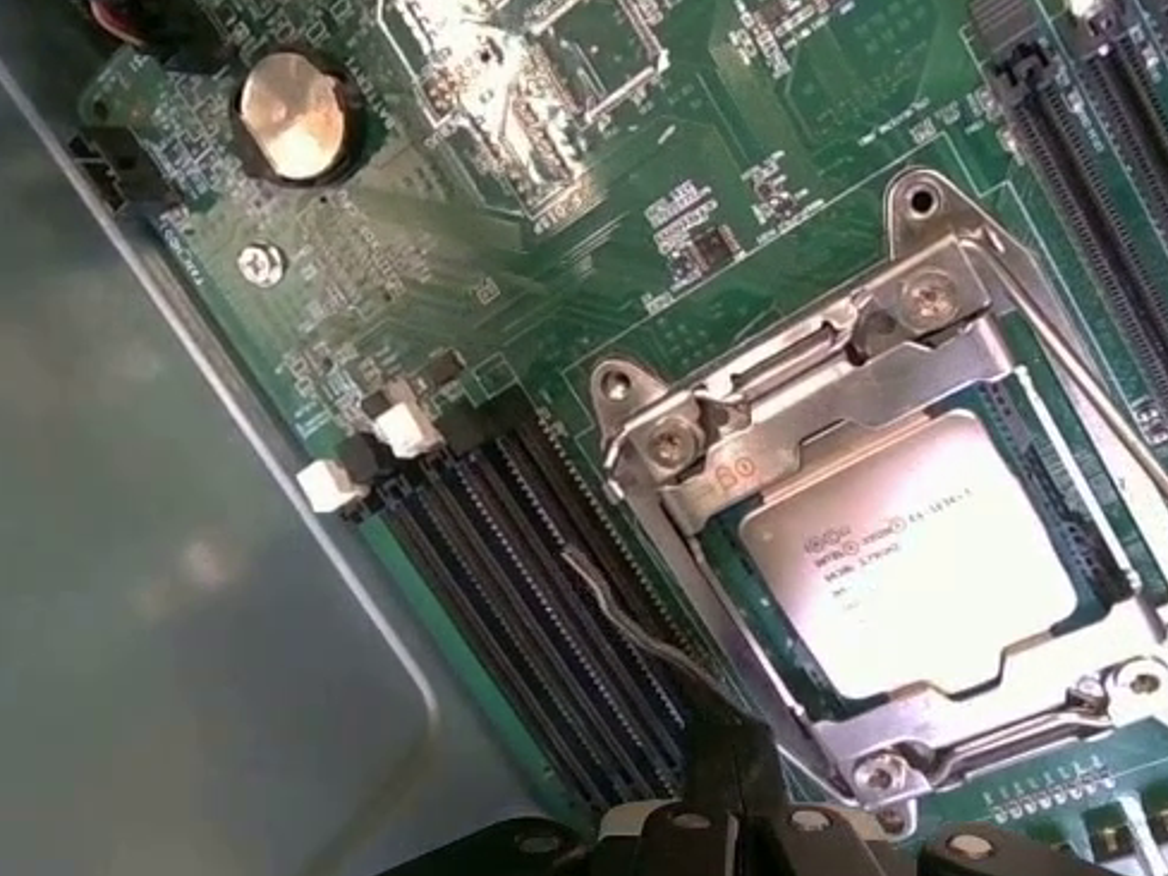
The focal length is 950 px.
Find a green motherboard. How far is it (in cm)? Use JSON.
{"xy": [814, 118], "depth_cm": 13.8}
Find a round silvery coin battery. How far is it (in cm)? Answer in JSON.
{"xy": [293, 113], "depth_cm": 15.4}
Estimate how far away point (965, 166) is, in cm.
13.5
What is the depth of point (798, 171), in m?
0.141
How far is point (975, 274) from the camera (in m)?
0.134
